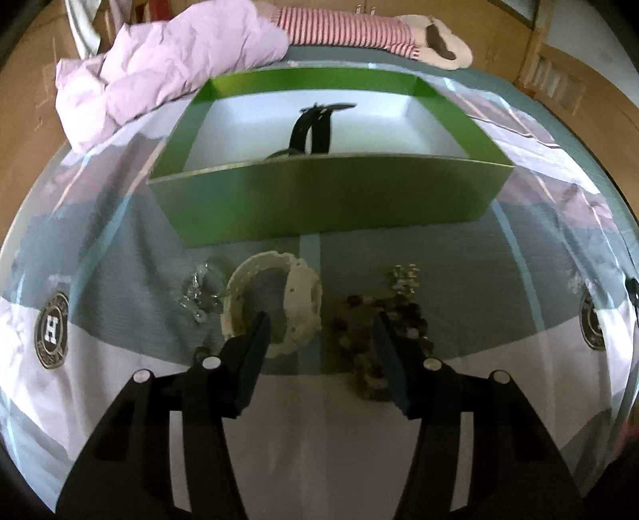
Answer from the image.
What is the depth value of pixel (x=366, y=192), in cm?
roughly 15.6 centimeters

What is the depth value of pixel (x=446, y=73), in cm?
roughly 55.8 centimeters

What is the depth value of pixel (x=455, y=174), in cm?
roughly 14.8 centimeters

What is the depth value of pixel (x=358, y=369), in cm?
roughly 13.5 centimeters

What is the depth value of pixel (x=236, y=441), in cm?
roughly 10.7 centimeters

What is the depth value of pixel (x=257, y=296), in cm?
roughly 15.9 centimeters

